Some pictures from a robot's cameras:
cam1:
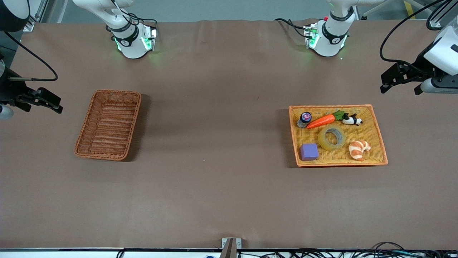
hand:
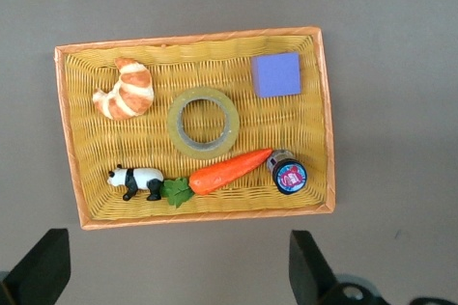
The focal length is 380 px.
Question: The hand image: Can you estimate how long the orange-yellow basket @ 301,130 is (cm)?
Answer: 39.7

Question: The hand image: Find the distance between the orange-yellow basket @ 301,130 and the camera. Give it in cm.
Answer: 60.4

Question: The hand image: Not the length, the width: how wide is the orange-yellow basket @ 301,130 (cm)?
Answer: 27.9

